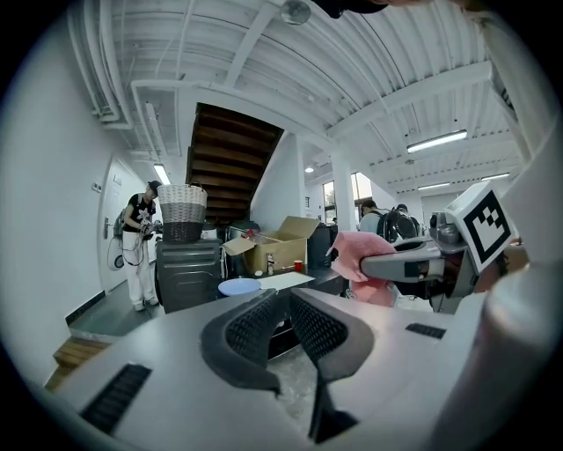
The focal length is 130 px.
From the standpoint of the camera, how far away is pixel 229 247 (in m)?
1.167

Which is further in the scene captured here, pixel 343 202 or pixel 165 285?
pixel 343 202

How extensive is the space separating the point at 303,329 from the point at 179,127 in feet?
7.788

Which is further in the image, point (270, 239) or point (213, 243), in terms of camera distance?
point (270, 239)

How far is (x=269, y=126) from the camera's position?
1749 mm

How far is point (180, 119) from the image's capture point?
3.856 ft

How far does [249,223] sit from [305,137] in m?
1.620

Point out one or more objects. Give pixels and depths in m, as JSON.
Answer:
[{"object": "cloth", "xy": [352, 250], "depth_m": 0.172}, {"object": "plate", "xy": [239, 285], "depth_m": 0.786}]

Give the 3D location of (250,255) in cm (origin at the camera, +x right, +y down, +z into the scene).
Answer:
(-32.3, 27.9, 125.0)

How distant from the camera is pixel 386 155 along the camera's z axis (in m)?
2.496

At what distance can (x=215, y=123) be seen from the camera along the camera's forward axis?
4.680 ft

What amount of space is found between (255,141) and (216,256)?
1803mm

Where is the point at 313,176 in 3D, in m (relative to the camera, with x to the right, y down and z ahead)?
(0.998, -1.655, 4.218)

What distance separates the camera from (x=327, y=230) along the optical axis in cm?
211.0

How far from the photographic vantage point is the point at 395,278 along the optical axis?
0.125 m

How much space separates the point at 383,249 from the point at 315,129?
2.150 meters

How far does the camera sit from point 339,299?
0.245 ft

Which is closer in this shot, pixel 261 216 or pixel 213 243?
pixel 213 243
